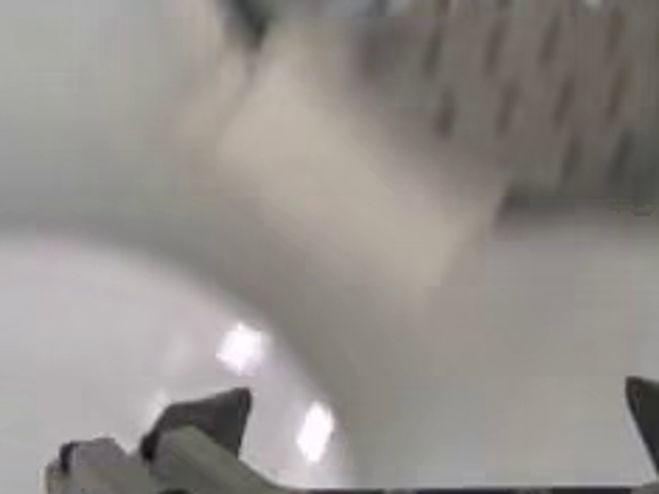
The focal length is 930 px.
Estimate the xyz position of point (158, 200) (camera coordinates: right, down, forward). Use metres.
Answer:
(-0.080, -0.022, 0.443)

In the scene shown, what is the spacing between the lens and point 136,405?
17.31 inches

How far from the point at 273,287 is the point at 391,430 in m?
0.10

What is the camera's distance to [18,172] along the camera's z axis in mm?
423

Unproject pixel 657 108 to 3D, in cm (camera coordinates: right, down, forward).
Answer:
(13.1, -5.5, 35.6)

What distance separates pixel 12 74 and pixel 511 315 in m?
0.28

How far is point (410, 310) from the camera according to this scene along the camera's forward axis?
1.591 feet

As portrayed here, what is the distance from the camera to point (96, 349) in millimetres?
428

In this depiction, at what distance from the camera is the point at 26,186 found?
0.42 m

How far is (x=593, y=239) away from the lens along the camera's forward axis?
515 millimetres

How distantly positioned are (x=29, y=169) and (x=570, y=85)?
0.792 feet

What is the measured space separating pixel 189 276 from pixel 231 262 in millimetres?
34

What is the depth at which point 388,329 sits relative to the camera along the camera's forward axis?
481mm

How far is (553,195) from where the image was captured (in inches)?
13.58

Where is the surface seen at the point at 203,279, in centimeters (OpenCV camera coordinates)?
(-5.9, 1.5, 45.1)

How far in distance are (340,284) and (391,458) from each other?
9.6 cm

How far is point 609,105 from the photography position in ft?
1.15

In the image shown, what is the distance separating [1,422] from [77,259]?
3.21 inches
